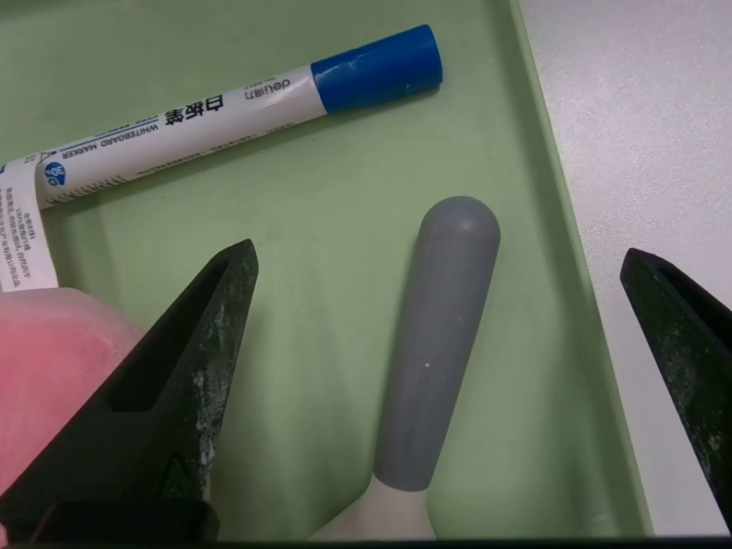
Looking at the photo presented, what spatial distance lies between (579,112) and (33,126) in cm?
18.4

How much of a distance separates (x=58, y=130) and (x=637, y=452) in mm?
218

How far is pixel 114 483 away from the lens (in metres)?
0.065

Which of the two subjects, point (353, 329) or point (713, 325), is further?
point (353, 329)

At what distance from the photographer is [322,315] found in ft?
0.524

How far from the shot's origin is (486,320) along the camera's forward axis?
0.498 ft

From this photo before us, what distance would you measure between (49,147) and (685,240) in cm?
21.3

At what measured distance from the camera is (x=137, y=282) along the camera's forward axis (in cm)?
16.9

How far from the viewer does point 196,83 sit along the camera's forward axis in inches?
6.67

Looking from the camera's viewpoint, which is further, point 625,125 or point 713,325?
point 625,125

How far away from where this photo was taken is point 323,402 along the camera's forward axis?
15.9cm

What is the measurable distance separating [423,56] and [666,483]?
0.494 ft

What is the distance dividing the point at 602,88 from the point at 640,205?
0.039 meters

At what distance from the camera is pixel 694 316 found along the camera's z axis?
8.8 cm

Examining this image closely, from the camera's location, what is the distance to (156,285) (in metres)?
0.168

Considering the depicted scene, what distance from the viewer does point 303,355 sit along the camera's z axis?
0.160 meters

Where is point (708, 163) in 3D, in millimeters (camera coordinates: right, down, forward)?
(108, -35, 145)

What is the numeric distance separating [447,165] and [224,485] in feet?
0.413

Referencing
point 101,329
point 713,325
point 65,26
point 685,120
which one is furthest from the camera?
point 65,26

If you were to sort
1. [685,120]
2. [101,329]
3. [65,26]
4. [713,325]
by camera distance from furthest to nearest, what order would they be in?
[65,26] > [685,120] > [101,329] > [713,325]

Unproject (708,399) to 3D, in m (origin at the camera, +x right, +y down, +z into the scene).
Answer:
(0.061, 0.022, 0.082)

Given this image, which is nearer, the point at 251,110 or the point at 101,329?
the point at 101,329

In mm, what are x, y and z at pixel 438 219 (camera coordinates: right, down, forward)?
(21, -15, 138)
